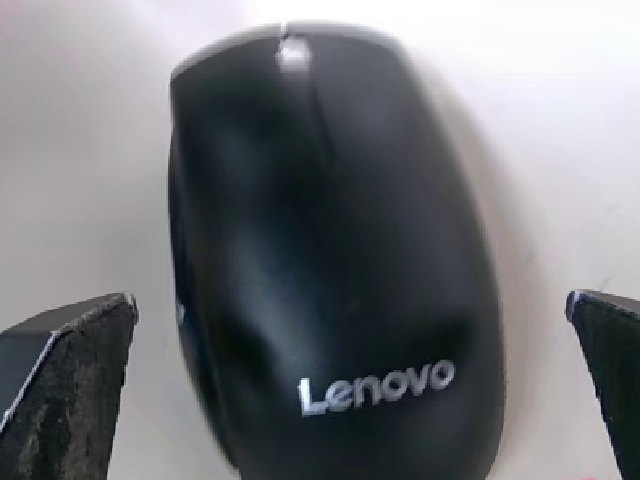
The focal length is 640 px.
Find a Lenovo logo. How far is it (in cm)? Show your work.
Location: (372, 390)
Endpoints: (299, 398), (453, 378)
Apparent size = √((453 - 299)² + (398 - 378)²) = 155 px
Actual size ≈ 2.9 cm
Depth = focal length · actual size / apparent size = 640 · 2.9 / 155 = 12.0 cm
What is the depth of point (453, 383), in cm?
11.8
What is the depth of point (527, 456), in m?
0.130
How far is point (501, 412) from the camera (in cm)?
12.9
